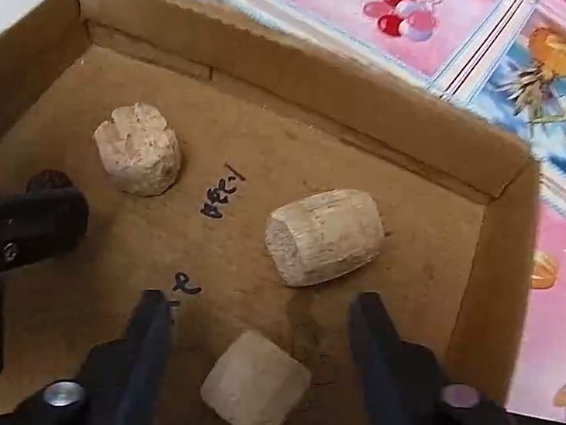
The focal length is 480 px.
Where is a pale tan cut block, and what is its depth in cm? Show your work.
Pixel: (322, 236)
Edge pixels: (270, 255), (379, 217)
Apparent size = √((379 − 270)² + (255 − 217)²) = 115 px
Actual size ≈ 3.6 cm
Distance = focal length × actual size / apparent size = 480 × 3.6 / 115 = 15.0 cm
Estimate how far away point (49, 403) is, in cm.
7.1
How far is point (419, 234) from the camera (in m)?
0.167
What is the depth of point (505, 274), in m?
0.134
